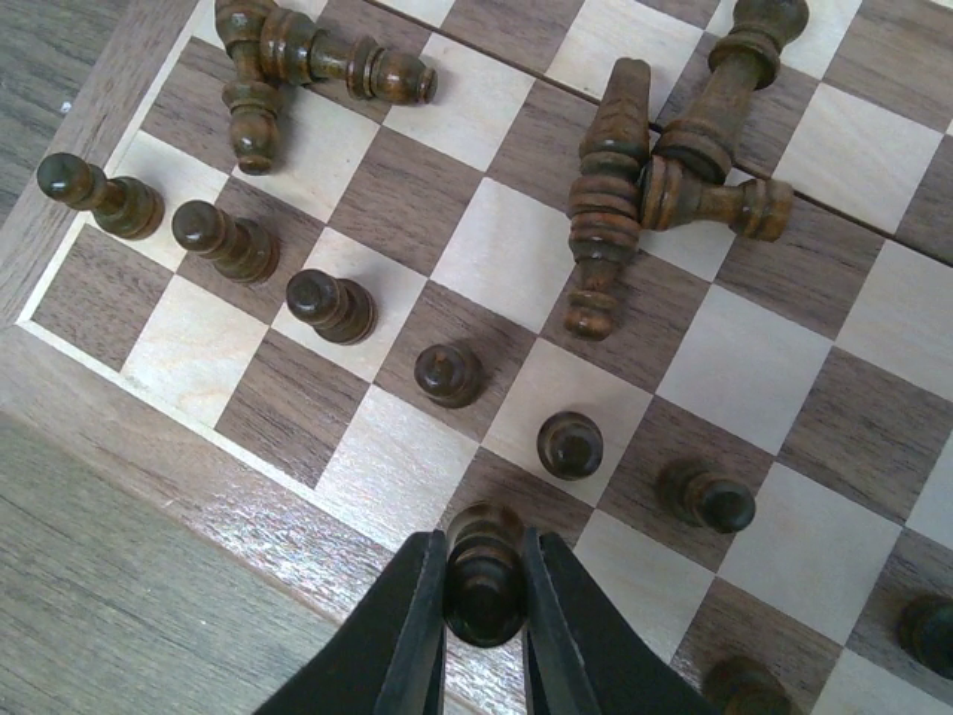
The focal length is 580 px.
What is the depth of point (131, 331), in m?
0.152
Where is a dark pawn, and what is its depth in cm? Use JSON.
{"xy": [127, 207], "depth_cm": 14.4}
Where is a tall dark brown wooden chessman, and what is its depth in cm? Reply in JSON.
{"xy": [243, 252], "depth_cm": 13.8}
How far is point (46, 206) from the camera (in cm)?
15.8
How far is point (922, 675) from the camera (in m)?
0.125
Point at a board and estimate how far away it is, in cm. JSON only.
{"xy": [789, 361], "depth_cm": 13.4}
